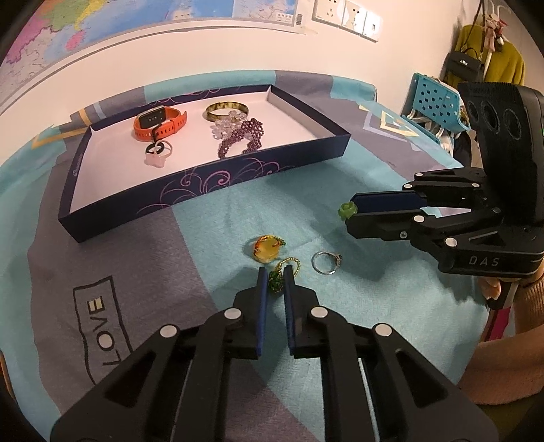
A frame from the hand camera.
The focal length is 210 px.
**For the spot at pixel (139, 154) and the spot at pixel (411, 226), which is farther from the camera?**
spot at pixel (139, 154)

**How far is the spot at pixel (301, 260) from where the picture was taken (inches)?**
5.6

**Is the spot at pixel (185, 273) out past 8 in from the camera? Reply YES or NO.**
NO

**How far back from the lens is the spot at pixel (138, 151) (inches)?**
7.6

